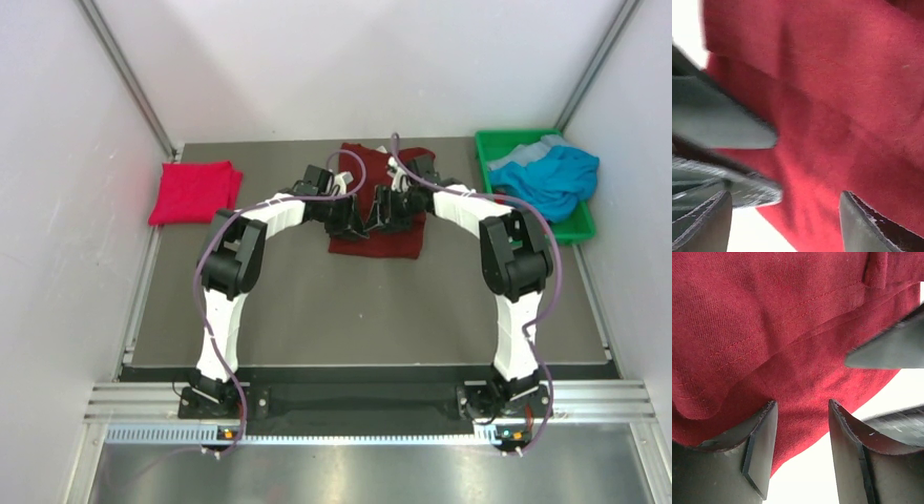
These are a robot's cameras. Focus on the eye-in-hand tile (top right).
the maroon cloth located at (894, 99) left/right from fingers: right by 4.5 centimeters
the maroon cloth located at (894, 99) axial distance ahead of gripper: 1.7 centimeters
